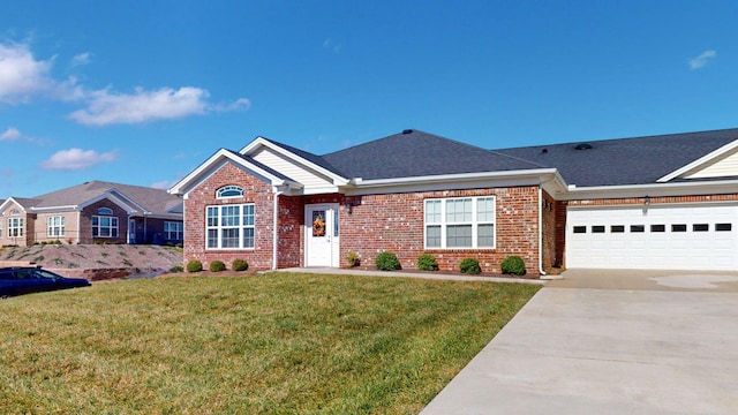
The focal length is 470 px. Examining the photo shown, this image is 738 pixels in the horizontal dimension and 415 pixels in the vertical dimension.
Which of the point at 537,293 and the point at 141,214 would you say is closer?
the point at 537,293

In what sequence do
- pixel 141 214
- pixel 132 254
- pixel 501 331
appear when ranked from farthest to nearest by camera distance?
pixel 141 214 → pixel 132 254 → pixel 501 331

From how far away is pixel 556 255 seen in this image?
17.2 meters

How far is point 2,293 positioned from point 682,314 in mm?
16342

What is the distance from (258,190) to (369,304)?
910 centimetres

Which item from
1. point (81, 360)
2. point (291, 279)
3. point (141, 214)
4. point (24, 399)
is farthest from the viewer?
point (141, 214)

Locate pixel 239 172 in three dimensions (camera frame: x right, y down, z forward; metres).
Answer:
(-4.62, -1.25, 16.84)

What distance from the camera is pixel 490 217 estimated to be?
556 inches

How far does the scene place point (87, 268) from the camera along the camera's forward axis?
27.5 metres

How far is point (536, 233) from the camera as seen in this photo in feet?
44.2

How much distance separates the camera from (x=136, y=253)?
32719mm

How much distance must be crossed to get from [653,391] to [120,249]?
34111mm

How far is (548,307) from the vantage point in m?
8.57

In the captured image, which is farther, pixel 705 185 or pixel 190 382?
pixel 705 185

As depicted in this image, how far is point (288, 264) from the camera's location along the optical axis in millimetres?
16438

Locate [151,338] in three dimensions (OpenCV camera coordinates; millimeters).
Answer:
(-2927, 1763, 6375)

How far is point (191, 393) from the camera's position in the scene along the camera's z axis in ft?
14.6

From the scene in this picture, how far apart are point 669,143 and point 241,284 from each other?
1820 cm

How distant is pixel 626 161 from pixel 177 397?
727 inches

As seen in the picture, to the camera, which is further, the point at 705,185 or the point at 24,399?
the point at 705,185

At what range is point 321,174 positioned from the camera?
53.5 feet

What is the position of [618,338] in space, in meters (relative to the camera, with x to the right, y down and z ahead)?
(3.30, 1.73, 6.26)

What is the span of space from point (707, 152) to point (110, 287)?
20.1 m
